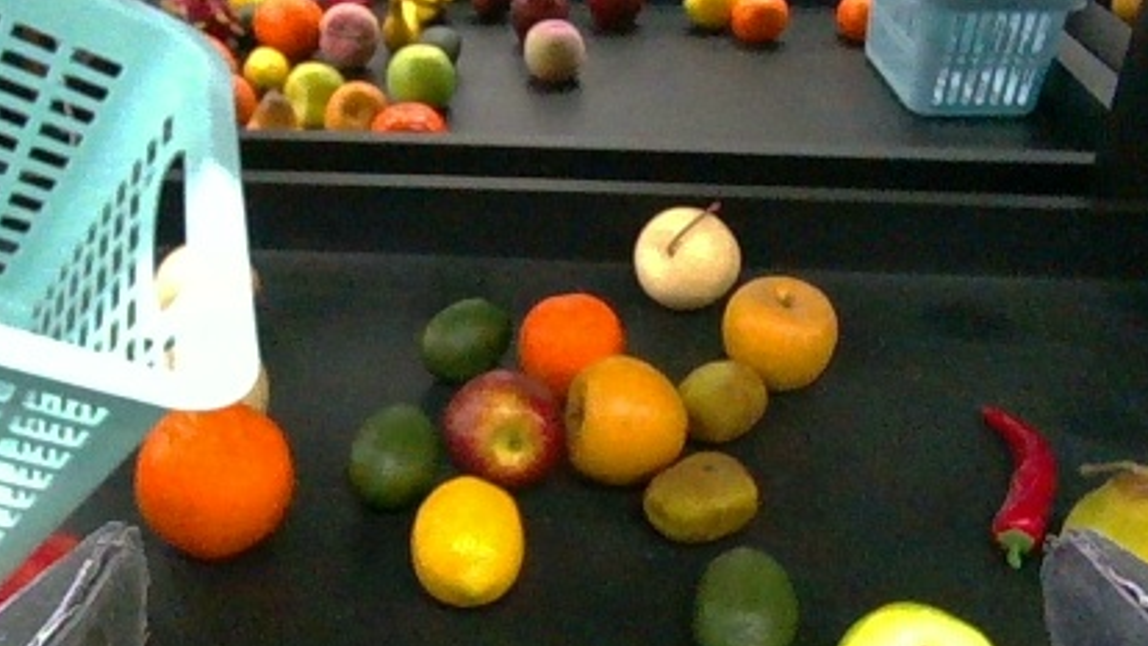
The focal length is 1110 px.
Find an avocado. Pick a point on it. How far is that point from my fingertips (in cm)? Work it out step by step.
Where the fingertips would meet: pixel (583, 569), depth ≈ 10.0 cm
Avocado: pixel (741, 611), depth ≈ 60.5 cm
Ahead = object depth - fingertip depth = 60.5 - 10.0 = 50.5 cm
Right of the fingertips ≈ 12.6 cm
Down from the fingertips ≈ 13.7 cm
Straight-line distance = sqrt(ahead^2 + right^2 + down^2) = sqrt(50.5^2 + 12.6^2 + 13.7^2) = 53.8 cm
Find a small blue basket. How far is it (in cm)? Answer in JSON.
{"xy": [971, 26], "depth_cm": 130.1}
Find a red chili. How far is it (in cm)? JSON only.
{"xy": [1024, 483], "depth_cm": 72.3}
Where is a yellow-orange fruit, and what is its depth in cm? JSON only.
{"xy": [472, 536], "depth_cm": 64.8}
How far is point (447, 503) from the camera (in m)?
0.67
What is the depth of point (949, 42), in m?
1.31
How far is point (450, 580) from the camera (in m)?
0.65
